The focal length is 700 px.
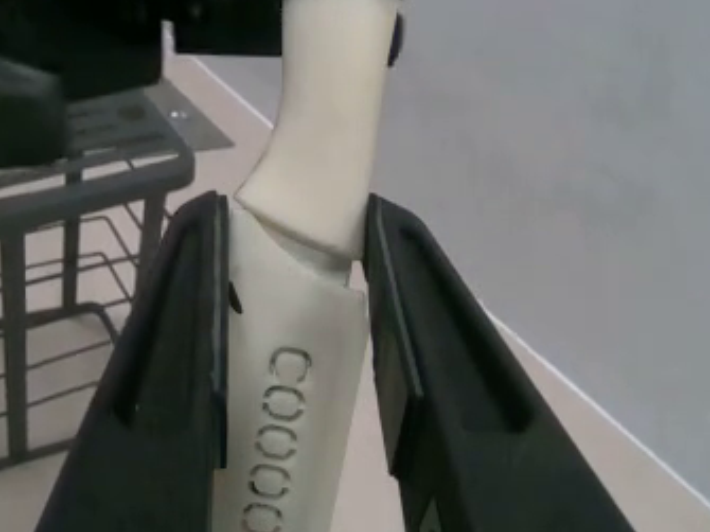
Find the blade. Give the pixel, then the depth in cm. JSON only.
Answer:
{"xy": [291, 414], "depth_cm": 12.0}

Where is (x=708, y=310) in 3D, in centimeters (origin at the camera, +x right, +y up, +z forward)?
(26.2, -3.3, 56.9)

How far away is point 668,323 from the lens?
590mm

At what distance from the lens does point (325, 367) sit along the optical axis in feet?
0.395

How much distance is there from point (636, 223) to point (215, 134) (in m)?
0.512

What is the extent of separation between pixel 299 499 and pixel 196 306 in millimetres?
47

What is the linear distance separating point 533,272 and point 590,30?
0.690 feet

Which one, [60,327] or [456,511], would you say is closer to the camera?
[456,511]

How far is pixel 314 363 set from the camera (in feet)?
0.390

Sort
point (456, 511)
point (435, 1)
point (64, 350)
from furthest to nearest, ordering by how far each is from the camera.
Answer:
point (435, 1) > point (64, 350) > point (456, 511)

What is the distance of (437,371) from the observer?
9.0 centimetres

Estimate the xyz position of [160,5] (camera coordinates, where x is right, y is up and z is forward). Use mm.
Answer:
(-51, 68, 173)

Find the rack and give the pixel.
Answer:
(26,282)

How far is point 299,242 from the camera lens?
4.62 inches

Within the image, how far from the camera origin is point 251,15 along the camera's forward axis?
16.6 centimetres

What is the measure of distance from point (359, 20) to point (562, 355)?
0.585 m

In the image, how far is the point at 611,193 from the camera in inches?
23.48

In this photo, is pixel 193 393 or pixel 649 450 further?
pixel 649 450

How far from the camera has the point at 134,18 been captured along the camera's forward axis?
0.171 m
